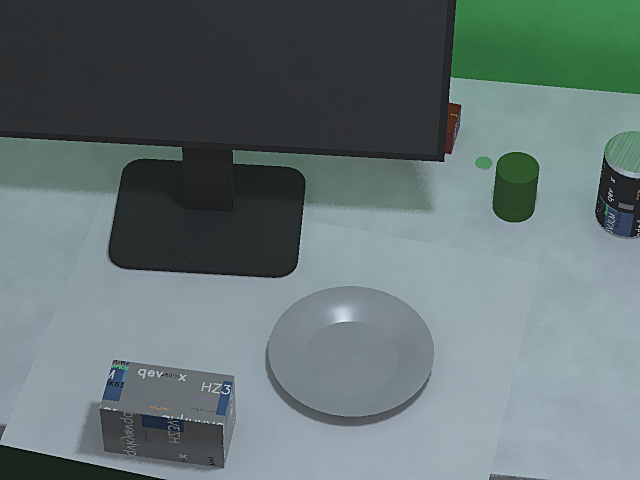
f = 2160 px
- the monitor located at (223, 105) camera distance: 2.39 meters
- depth of the cylinder located at (515, 187): 2.50 meters
- the plate located at (351, 351) camera depth: 2.41 meters
- the box located at (168, 413) depth (from camera): 2.26 meters
- the point at (126, 322) camera range: 2.44 meters
- camera-to-point at (580, 110) distance: 2.67 meters
- the point at (434, 208) range from camera: 2.56 meters
- the point at (88, 466) camera range: 3.12 meters
